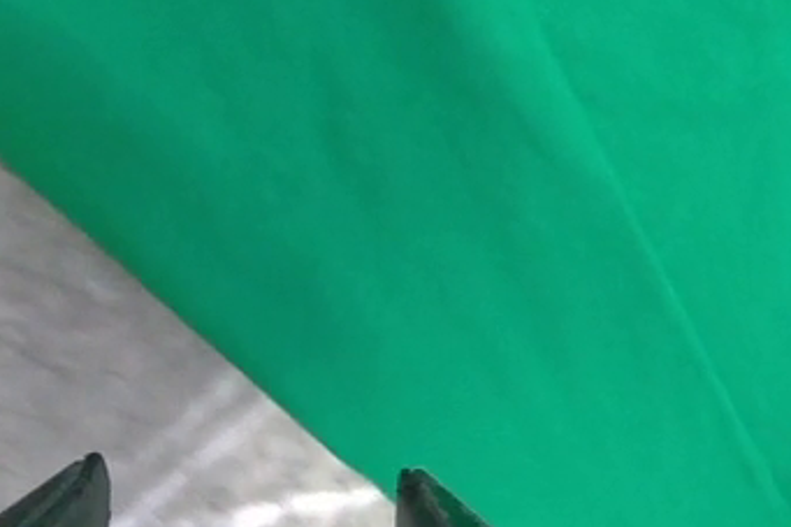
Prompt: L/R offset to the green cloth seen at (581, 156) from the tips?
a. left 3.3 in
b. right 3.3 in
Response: b

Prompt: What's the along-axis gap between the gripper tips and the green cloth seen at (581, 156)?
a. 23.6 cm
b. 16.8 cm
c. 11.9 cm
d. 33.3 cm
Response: c

